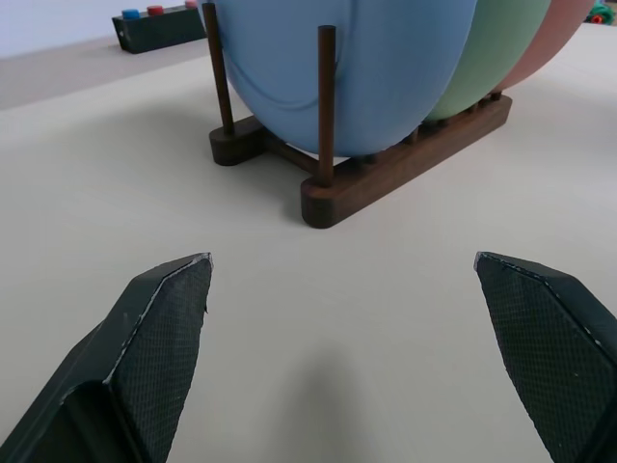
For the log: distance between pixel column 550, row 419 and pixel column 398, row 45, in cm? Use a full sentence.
Measured point to point, pixel column 550, row 419 and pixel column 398, row 45 are 14.6 cm apart.
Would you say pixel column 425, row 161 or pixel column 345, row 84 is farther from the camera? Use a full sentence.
As for pixel column 425, row 161 and pixel column 345, row 84, the farther away is pixel column 425, row 161.
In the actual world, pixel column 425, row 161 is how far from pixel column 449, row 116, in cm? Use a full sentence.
The estimated distance from pixel column 449, row 116 to pixel column 425, row 161 is 3.5 cm.
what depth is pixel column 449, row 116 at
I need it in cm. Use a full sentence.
The range from the camera to pixel column 449, row 116 is 26.1 cm.
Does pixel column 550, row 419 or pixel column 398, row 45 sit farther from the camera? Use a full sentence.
Seen from the camera, of pixel column 550, row 419 and pixel column 398, row 45 the further one is pixel column 398, row 45.
